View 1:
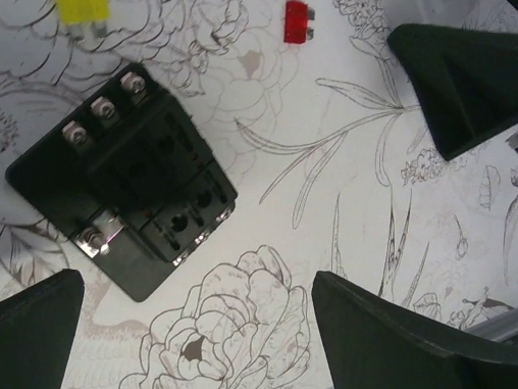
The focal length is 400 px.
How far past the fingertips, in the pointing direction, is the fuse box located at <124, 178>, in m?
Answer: 0.032
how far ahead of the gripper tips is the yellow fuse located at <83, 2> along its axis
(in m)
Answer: 0.075
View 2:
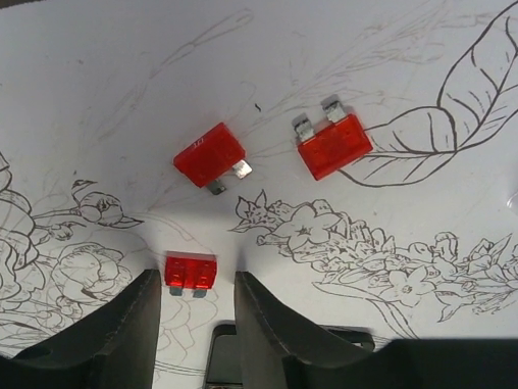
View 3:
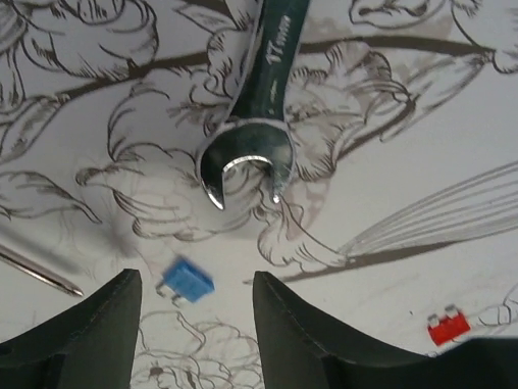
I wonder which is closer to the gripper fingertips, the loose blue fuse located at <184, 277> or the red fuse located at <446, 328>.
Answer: loose blue fuse
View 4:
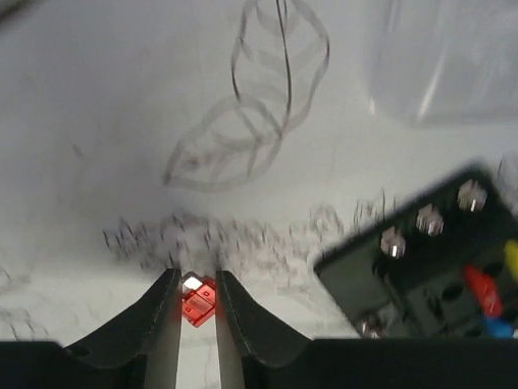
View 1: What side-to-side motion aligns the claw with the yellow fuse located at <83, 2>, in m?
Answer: left by 0.037
